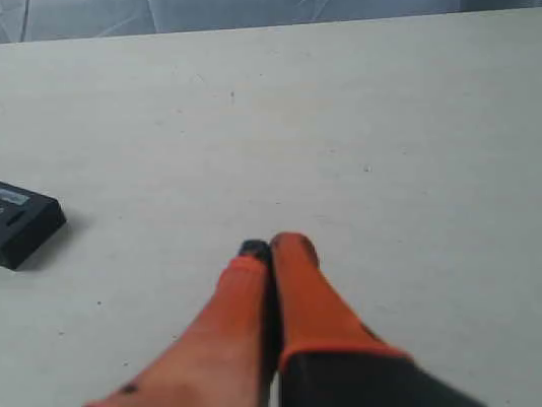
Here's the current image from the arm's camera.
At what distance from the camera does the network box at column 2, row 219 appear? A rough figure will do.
364 mm
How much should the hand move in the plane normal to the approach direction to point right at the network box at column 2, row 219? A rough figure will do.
left 189 mm / down 105 mm
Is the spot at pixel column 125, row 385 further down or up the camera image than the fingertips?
down
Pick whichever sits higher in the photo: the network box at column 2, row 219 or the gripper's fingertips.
the network box at column 2, row 219
